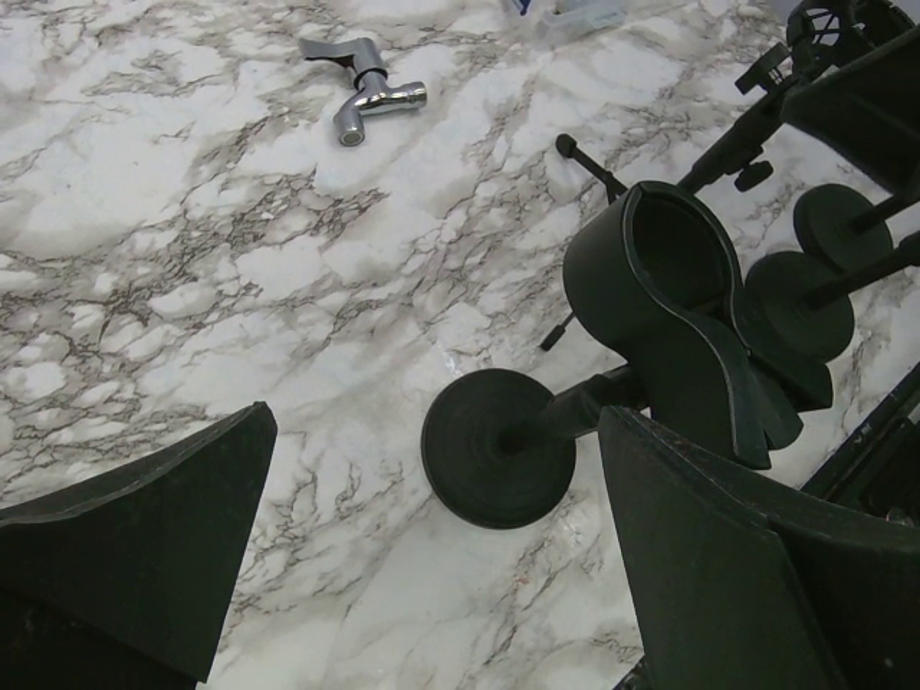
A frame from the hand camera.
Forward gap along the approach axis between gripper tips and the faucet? 0.374 m.
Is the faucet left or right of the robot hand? Left.
